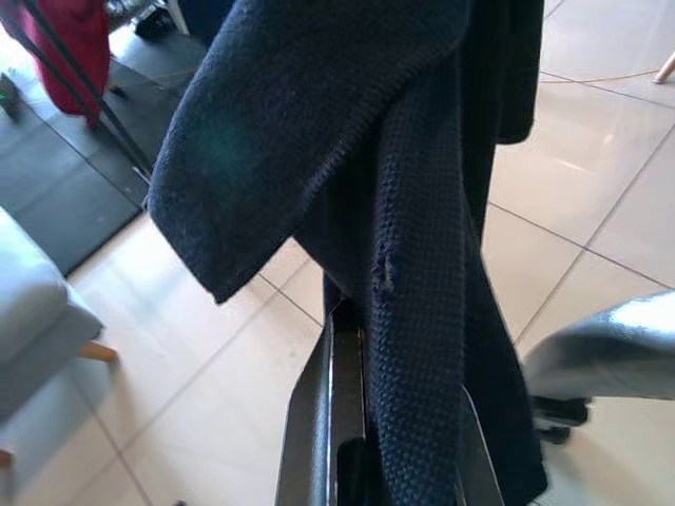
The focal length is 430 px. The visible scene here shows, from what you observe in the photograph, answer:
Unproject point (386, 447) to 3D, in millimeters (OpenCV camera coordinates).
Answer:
(7, 28, 62)

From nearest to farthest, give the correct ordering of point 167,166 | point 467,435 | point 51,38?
point 467,435 < point 167,166 < point 51,38

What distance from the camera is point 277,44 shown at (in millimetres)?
74

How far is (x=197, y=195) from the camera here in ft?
0.28

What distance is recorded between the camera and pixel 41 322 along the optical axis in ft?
2.93

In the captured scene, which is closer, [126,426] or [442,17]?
[442,17]

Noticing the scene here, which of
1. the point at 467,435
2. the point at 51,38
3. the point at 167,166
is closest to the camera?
the point at 467,435

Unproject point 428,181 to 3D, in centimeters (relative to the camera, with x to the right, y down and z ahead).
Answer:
(1.3, -1.1, 6.5)

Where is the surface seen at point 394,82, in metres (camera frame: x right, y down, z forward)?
(0.009, -0.027, 0.068)

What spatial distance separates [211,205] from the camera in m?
0.08

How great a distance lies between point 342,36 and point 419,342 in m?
0.05

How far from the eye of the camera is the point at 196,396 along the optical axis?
1.05 m

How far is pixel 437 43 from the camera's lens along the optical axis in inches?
2.68

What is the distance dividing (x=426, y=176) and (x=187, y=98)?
0.173 feet

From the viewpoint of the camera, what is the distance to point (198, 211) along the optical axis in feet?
0.28

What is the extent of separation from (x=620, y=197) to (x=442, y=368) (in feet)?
4.19

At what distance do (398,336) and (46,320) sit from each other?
1.06 m

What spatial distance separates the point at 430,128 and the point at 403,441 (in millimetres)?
47

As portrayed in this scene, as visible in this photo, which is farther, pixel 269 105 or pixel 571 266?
pixel 571 266

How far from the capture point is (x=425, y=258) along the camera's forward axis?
6.4 cm

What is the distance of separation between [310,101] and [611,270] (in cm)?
114.4

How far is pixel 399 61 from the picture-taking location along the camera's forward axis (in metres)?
0.07

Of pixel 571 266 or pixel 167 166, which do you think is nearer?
pixel 167 166
